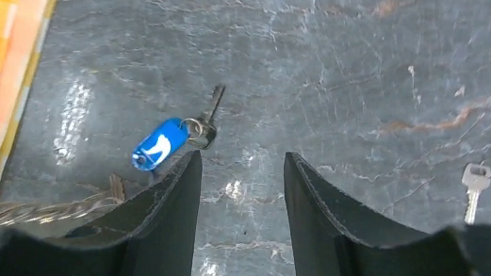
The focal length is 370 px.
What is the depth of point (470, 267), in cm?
3.2
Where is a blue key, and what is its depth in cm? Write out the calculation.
Pixel: (171, 135)
Endpoints: (137, 167), (184, 122)
Size in the image = √((184 − 137)² + (167 − 122)²) = 65 px
Real size ≈ 4.8 cm
Depth = focal length × real size ÷ size in the image = 370 × 4.8 ÷ 65 = 27.3 cm
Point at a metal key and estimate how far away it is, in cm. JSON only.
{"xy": [478, 175], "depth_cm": 31.0}
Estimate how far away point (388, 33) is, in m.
0.304
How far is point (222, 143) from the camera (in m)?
0.288
